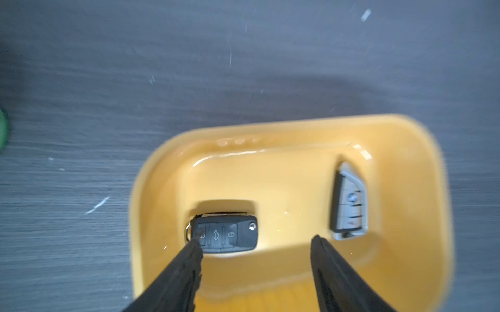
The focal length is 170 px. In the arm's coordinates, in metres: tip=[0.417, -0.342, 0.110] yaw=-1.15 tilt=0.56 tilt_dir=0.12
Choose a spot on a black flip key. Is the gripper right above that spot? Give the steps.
Black flip key: pixel (224, 232)
Spot straight below the gripper: (239, 212)
Error right in the picture ≈ -0.015 m
Error up in the picture ≈ -0.015 m
Picture right, in the arm's axes = (cos(yaw), sin(yaw)) = (cos(-1.15), sin(-1.15)) = (0.408, -0.913)
Picture up, in the arm's axes = (-sin(yaw), cos(yaw)) = (0.913, 0.408)
Move = error right × picture right + error up × picture up = -0.015 × (0.408, -0.913) + (-0.015) × (0.913, 0.408) = (-0.020, 0.008) m
New position = tip + move = (0.417, -0.342) + (-0.020, 0.008) = (0.397, -0.334) m
Distance to move = √((-0.020)² + 0.008²) = 0.022 m
Lined up (within 0.02 m)? 0.022 ≥ 0.02, so no
